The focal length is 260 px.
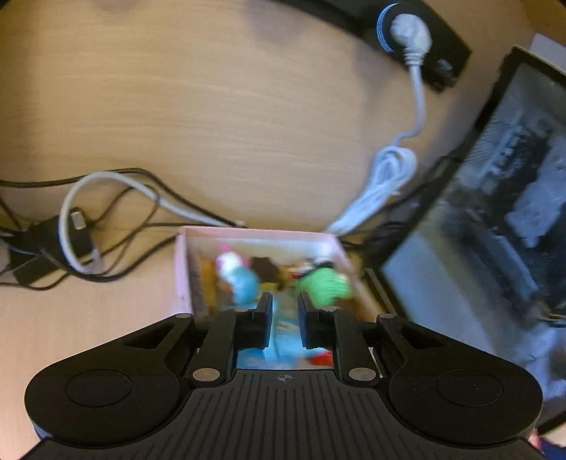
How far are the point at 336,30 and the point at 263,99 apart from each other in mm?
108

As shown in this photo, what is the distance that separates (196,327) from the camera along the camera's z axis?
0.085m

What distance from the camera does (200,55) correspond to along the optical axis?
0.192 m

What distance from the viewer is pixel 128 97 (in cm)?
19.5

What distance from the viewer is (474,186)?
11.44 inches

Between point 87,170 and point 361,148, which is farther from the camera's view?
point 361,148

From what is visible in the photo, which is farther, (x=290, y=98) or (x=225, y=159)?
(x=225, y=159)

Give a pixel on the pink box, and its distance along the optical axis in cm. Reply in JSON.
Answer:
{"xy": [255, 234], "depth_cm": 29.7}

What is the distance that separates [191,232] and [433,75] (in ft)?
1.137

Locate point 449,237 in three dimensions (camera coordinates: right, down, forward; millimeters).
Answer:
(220, 5, 303)

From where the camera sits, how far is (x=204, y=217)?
30.6 cm

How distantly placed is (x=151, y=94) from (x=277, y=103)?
12.7 centimetres

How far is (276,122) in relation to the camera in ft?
0.875

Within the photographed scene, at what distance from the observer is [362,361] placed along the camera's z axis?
0.065 metres

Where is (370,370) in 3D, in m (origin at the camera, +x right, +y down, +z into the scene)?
(0.023, 0.036, 0.061)

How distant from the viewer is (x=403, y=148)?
0.289 m

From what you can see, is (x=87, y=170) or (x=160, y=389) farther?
(x=87, y=170)

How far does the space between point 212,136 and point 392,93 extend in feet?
0.715
